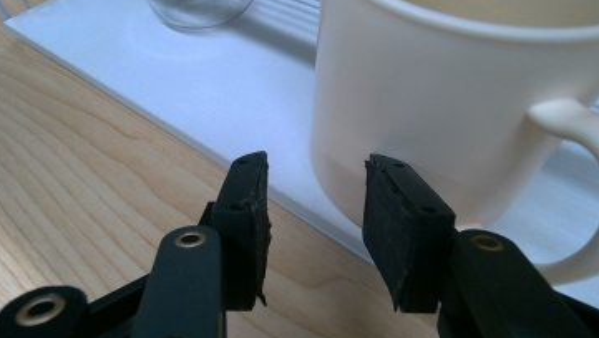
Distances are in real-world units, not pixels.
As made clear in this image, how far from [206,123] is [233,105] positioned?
0.017m

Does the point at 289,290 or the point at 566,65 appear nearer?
the point at 566,65

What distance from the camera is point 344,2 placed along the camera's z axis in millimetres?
81

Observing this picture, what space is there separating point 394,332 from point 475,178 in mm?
73

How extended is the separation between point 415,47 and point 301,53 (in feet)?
0.478

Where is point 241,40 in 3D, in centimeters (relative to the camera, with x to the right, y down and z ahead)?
(-3.6, -7.9, 22.2)

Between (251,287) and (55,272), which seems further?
(55,272)

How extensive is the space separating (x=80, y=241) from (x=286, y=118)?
0.112 metres

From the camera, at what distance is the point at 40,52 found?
244 millimetres

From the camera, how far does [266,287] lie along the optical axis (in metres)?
0.148

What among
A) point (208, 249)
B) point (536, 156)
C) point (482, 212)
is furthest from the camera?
point (482, 212)

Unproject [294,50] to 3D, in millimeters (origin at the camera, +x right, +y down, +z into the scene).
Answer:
(-3, -70, 214)

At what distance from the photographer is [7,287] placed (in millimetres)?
148

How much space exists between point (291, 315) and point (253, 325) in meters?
0.015

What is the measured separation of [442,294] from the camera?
77 mm

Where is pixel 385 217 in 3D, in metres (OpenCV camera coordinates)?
(0.021, 0.012, 0.087)

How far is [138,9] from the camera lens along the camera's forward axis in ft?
0.816

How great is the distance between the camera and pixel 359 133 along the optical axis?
0.331 feet

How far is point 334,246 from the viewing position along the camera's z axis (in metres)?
0.158

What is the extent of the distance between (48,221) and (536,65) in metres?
0.197

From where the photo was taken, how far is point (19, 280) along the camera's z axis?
0.150 meters

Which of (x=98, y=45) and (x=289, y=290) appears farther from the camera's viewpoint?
(x=98, y=45)

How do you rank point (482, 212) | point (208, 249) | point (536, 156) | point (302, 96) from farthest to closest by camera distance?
point (302, 96)
point (482, 212)
point (536, 156)
point (208, 249)
